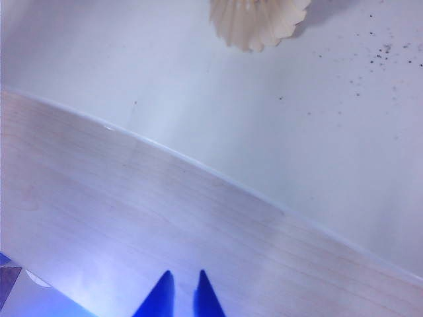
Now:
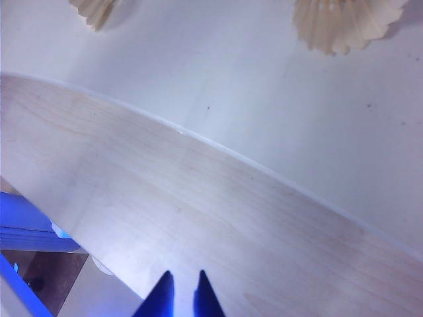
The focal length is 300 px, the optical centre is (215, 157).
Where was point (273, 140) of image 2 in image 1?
[198, 133]
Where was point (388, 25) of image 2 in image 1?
[296, 25]
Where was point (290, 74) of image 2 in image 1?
[212, 70]
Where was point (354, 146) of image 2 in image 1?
[269, 137]
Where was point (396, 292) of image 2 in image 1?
[314, 265]
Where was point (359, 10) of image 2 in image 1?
[271, 11]
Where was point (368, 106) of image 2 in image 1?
[280, 100]
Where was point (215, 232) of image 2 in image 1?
[150, 227]
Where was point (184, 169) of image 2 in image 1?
[115, 166]
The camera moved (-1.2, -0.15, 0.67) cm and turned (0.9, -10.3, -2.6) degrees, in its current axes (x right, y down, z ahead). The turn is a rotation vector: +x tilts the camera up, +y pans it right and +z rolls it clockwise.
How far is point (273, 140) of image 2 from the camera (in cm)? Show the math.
In image 1: (198, 133)
Lens distortion: small
With the camera's turn undone = (198, 133) rotated by (-0.9, 10.3, 2.6) degrees = (253, 138)
Parallax in x = 253 - 273 = -20 px
Pixels from centre = 253 - 215 = 38 px
Depth = (focal length * move right - pixels from centre * move ahead) / parallax = (300 * (-1.2) - 38 * 0.67) / (-20) = (-360 - 25.46) / (-20) = -385.46 / (-20) = 19.3 cm
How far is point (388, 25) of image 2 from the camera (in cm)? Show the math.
In image 1: (296, 25)
Lens distortion: small
With the camera's turn undone = (296, 25) rotated by (-0.9, 10.3, 2.6) degrees = (363, 27)
Parallax in x = 363 - 388 = -25 px
Pixels from centre = 363 - 215 = 148 px
Depth = (focal length * move right - pixels from centre * move ahead) / parallax = (300 * (-1.2) - 148 * 0.67) / (-25) = (-360 - 99.16) / (-25) = -459.16 / (-25) = 18.4 cm
